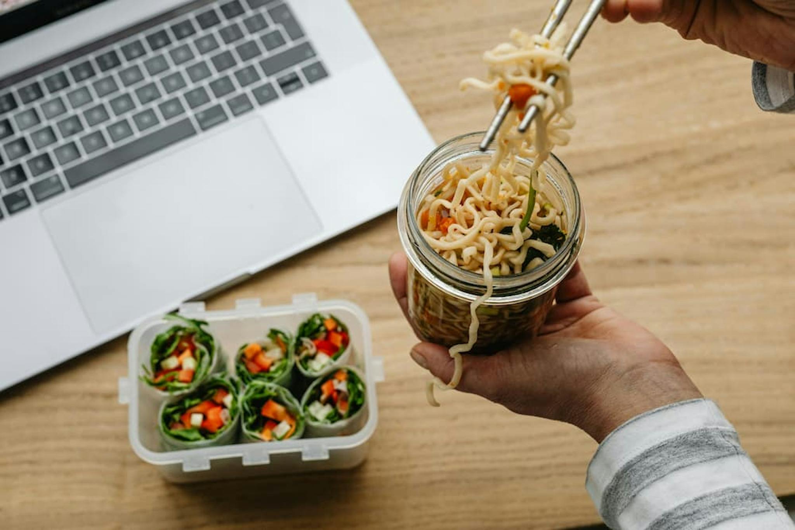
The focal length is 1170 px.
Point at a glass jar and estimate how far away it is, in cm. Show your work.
Pixel: (462, 285)
Edges: (477, 352), (482, 133)
Size in pixels = √((482 − 477)² + (352 − 133)²) = 219 px
True size ≈ 11.4 cm
Distance = focal length × true size / size in pixels = 1170 × 11.4 / 219 = 60.9 cm
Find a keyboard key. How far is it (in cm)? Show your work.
Pixel: (129, 153)
Edges: (67, 180), (192, 126)
Size in pixels = √((192 − 67)² + (180 − 126)²) = 136 px
True size ≈ 8.9 cm
Distance = focal length × true size / size in pixels = 1170 × 8.9 / 136 = 76.6 cm
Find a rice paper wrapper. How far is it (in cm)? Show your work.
Pixel: (196, 444)
Edges: (160, 435), (239, 419)
Size in pixels = √((239 − 160)² + (435 − 419)²) = 81 px
True size ≈ 4.7 cm
Distance = focal length × true size / size in pixels = 1170 × 4.7 / 81 = 67.9 cm
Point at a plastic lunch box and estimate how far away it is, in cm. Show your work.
Pixel: (250, 453)
Edges: (128, 417), (383, 372)
Size in pixels = √((383 − 128)² + (417 − 372)²) = 259 px
True size ≈ 15.4 cm
Distance = focal length × true size / size in pixels = 1170 × 15.4 / 259 = 69.6 cm
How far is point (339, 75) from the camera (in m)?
0.787
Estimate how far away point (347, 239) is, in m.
0.761
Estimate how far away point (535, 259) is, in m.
0.592
